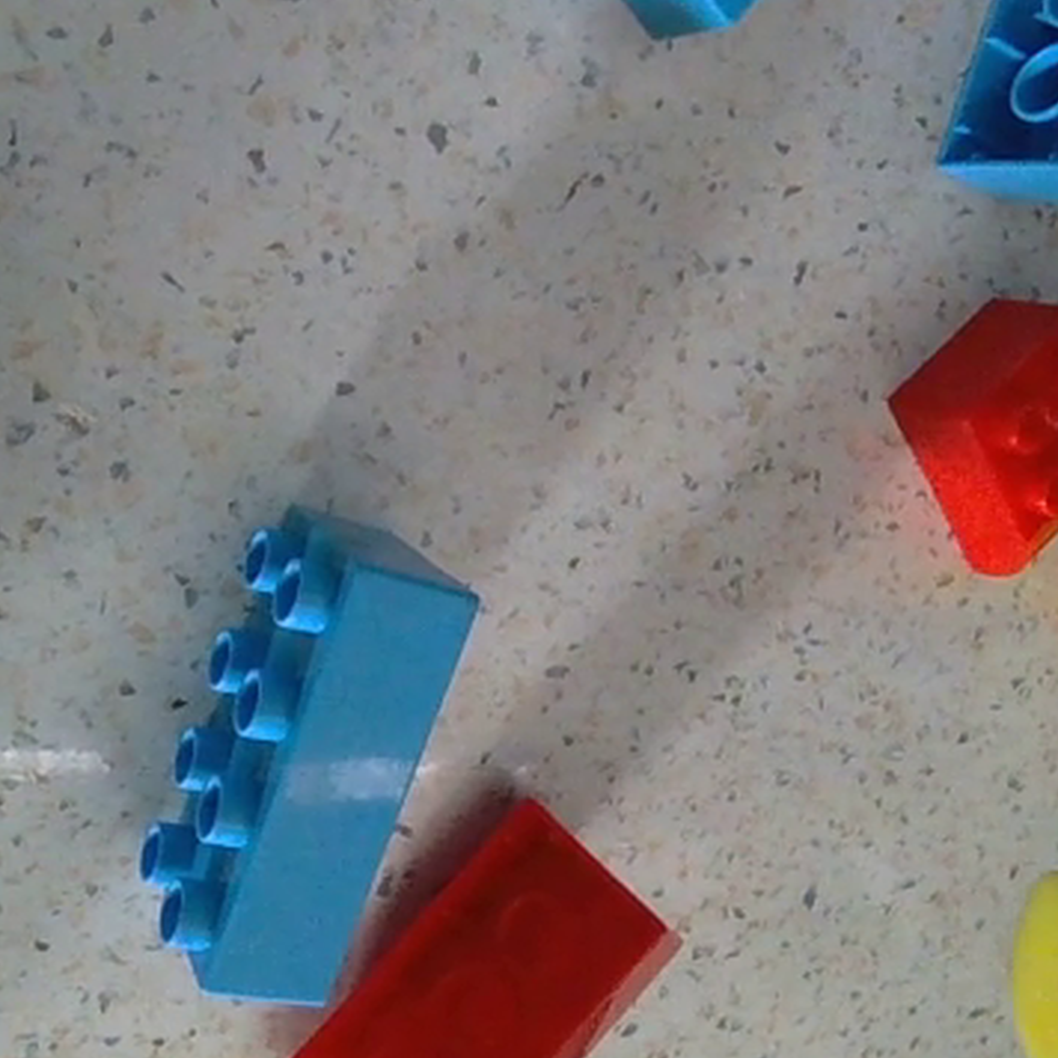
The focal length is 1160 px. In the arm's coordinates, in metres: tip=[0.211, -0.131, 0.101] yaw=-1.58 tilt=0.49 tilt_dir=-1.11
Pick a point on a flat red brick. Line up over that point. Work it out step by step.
Flat red brick: pixel (476, 1003)
Going straight down, the gripper lands at: (178, 589)
Offset right in the image ~ 0.040 m
Offset up in the image ~ -0.070 m
Image right, in the arm's axes = (cos(yaw), sin(yaw)) = (cos(-1.58), sin(-1.58)) = (-0.009, -1.000)
Image up, in the arm's axes = (-sin(yaw), cos(yaw)) = (1.000, -0.009)
Move = offset right * image right + offset up * image up = 0.040 * (-0.009, -1.000) + (-0.070) * (1.000, -0.009) = (-0.070, -0.039) m
New position = tip + move = (0.211, -0.131) + (-0.070, -0.039) = (0.141, -0.170) m
Length of the move = sqrt((-0.070)**2 + (-0.039)**2) = 0.080 m
Already lined up (within 0.02 m)? 0.080 >= 0.02, so no
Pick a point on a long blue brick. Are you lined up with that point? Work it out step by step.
Long blue brick: pixel (307, 753)
Going straight down, the gripper lands at: (178, 589)
Offset right in the image ~ 0.010 m
Offset up in the image ~ -0.015 m
Image right, in the arm's axes = (cos(yaw), sin(yaw)) = (cos(-1.58), sin(-1.58)) = (-0.009, -1.000)
Image up, in the arm's axes = (-sin(yaw), cos(yaw)) = (1.000, -0.009)
Move = offset right * image right + offset up * image up = 0.010 * (-0.009, -1.000) + (-0.015) * (1.000, -0.009) = (-0.015, -0.010) m
New position = tip + move = (0.211, -0.131) + (-0.015, -0.010) = (0.196, -0.141) m
Length of the move = sqrt((-0.015)**2 + (-0.010)**2) = 0.018 m
Lined up (within 0.02 m)? 0.018 < 0.02, so yes
